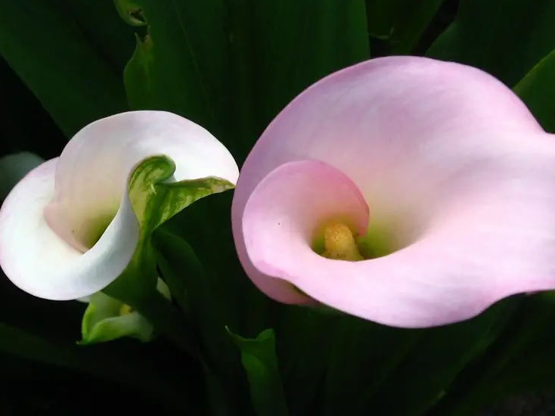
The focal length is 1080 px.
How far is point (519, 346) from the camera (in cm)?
37.5
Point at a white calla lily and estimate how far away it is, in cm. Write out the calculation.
Location: (97, 201)
Opposite edges: (4, 271), (197, 125)
Size in the image = sqrt((197 - 4)^2 + (271 - 125)^2) = 242 px
Actual size: about 5.7 cm
Depth = focal length * actual size / size in the image = 1080 * 5.7 / 242 = 25.4 cm
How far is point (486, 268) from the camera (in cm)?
21.0
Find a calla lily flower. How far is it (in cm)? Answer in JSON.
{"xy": [415, 196], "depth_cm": 24.7}
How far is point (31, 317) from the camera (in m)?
0.348
